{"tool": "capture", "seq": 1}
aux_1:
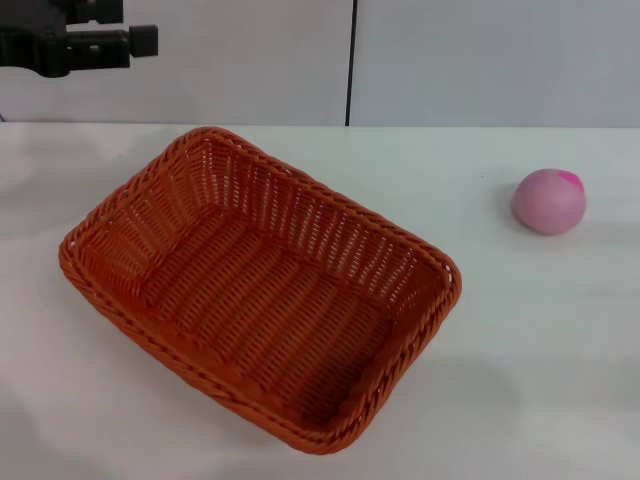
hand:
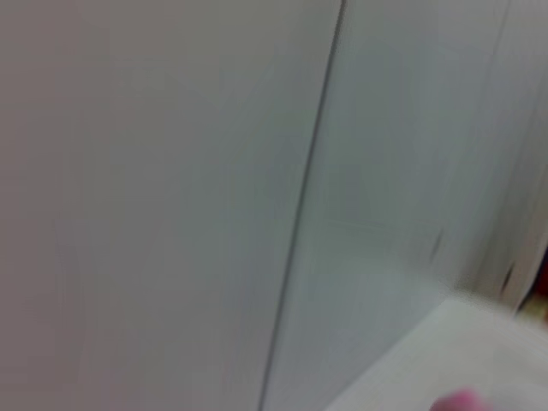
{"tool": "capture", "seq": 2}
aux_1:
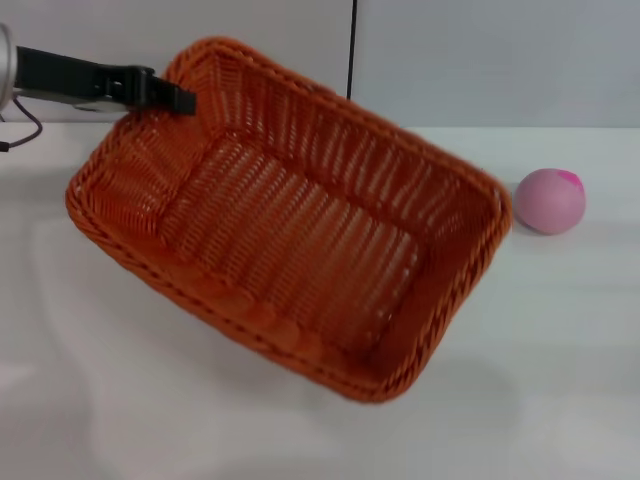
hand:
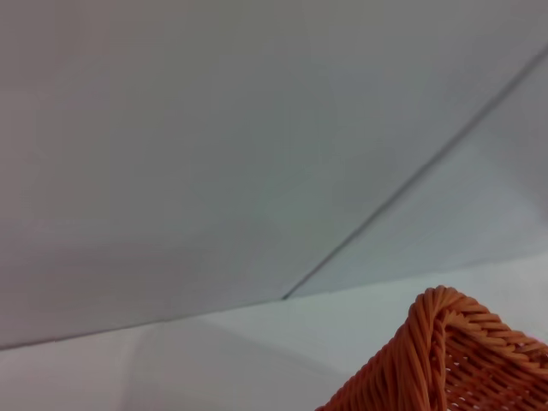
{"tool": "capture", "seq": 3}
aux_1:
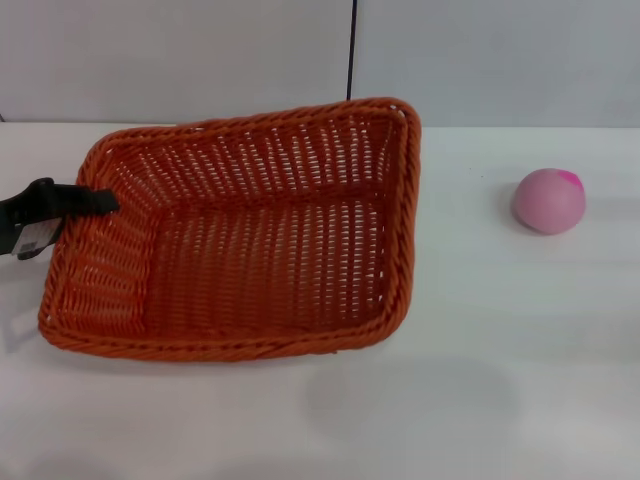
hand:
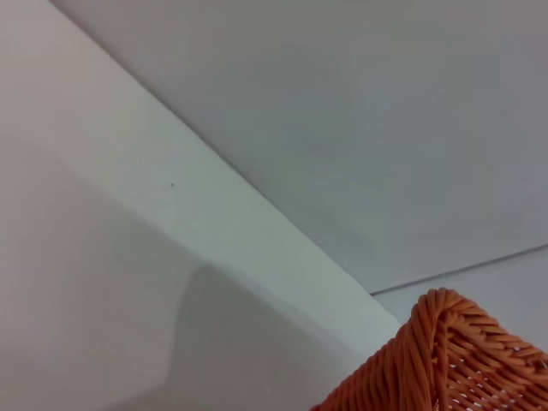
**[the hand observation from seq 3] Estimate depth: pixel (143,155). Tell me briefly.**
Its depth is about 27.6 cm.

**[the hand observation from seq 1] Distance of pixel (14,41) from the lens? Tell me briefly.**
It's roughly 17.9 cm from the lens.

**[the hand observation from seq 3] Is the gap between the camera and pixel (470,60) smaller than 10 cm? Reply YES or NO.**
NO

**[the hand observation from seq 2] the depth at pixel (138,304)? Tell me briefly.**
30.8 cm, roughly.

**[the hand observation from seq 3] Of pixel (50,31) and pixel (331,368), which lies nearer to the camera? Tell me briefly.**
That would be pixel (50,31).

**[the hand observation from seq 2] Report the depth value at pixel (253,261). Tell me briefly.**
Pixel (253,261) sits about 32.4 cm away.

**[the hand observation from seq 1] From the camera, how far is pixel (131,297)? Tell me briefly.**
Maybe 25.1 cm.

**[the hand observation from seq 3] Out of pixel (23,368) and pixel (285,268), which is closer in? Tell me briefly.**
It's pixel (23,368).

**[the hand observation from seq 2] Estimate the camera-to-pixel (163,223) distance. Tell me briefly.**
23.8 cm from the camera.

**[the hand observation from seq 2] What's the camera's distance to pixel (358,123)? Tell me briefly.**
Depth: 22.6 cm.

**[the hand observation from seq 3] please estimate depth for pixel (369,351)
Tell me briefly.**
Estimated at 42.4 cm.

